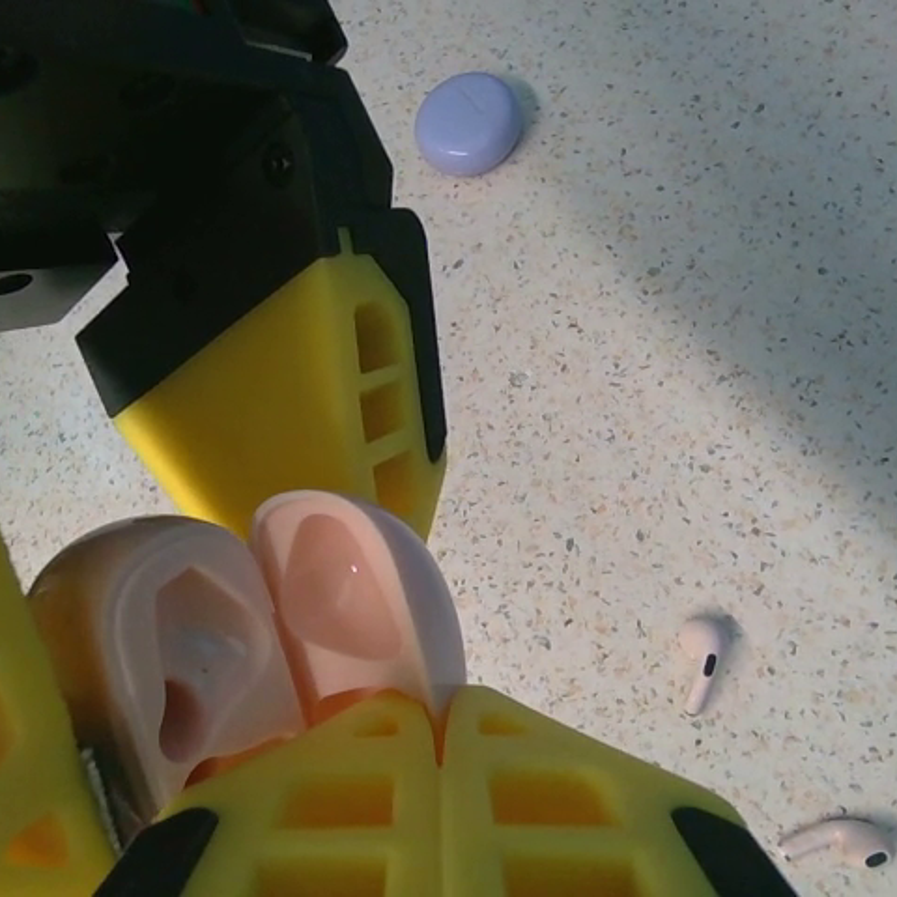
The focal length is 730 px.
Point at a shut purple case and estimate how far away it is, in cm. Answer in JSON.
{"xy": [469, 122], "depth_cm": 32.4}
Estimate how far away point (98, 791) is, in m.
0.070
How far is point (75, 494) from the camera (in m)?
0.366
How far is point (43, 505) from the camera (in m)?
0.371
